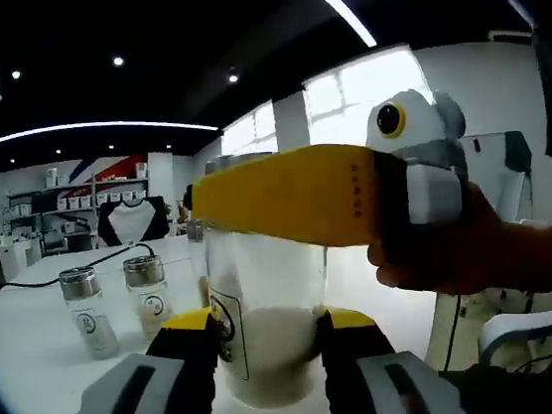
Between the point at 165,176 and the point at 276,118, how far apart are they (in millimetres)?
3267

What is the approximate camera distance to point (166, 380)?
42 millimetres

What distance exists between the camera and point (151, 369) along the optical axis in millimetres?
44

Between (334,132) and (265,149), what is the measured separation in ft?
4.376

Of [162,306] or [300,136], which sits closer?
[162,306]

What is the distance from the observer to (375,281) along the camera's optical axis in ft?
0.927

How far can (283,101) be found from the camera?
10.004ft

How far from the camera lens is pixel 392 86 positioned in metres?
1.893

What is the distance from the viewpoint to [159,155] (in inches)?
184.55

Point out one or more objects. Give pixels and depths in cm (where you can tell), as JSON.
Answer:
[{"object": "seasoning bottle", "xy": [264, 278], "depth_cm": 7.3}, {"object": "white table", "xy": [36, 346]}]

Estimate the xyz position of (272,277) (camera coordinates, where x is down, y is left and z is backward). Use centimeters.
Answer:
(2.6, 0.1, -7.3)

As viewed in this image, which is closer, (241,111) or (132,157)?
(241,111)

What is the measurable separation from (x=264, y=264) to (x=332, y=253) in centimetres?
44.4

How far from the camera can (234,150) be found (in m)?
4.136

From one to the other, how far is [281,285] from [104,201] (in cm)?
516.9

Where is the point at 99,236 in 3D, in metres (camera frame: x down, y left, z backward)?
(0.157, 1.018, -0.878)

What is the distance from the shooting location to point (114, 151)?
3887mm

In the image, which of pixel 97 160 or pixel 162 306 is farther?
pixel 97 160
